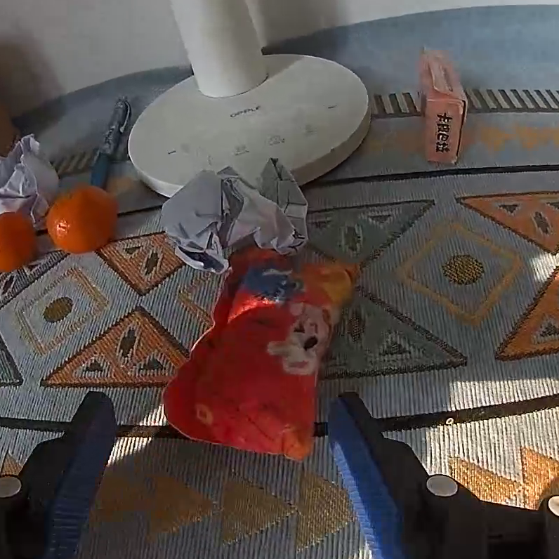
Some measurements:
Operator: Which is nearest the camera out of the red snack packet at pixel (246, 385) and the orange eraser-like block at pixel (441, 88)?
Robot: The red snack packet is in front.
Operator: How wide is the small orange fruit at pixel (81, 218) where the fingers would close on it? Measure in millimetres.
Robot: Approximately 42 millimetres.
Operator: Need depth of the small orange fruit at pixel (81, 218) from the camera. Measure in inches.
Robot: I'd estimate 8.8 inches.
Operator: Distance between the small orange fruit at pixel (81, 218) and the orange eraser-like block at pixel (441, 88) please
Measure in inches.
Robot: Roughly 7.8 inches in a straight line.
